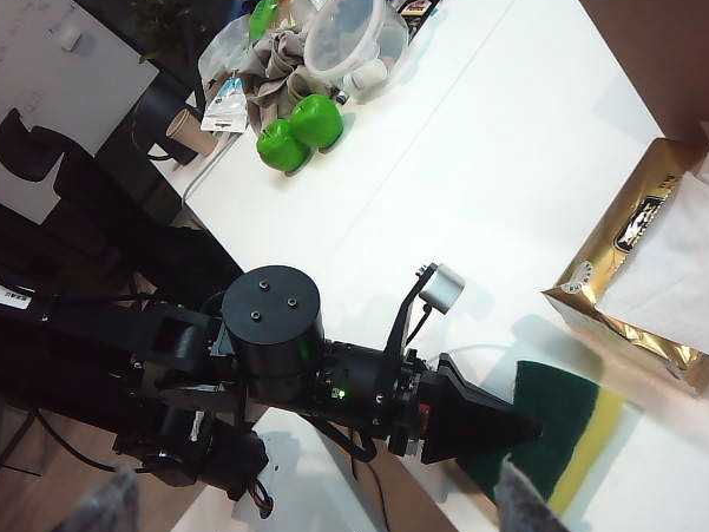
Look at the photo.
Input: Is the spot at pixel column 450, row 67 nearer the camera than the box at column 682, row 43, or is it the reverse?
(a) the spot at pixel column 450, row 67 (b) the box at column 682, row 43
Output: b
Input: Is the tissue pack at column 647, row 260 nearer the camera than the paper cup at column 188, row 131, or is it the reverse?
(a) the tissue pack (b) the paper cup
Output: a
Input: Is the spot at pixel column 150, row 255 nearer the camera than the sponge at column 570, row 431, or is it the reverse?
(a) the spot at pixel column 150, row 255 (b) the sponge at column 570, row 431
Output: b
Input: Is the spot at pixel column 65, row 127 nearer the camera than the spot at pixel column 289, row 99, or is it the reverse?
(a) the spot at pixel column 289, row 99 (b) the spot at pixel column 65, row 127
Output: a
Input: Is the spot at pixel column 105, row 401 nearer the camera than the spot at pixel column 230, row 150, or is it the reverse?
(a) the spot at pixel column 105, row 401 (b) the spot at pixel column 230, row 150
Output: a
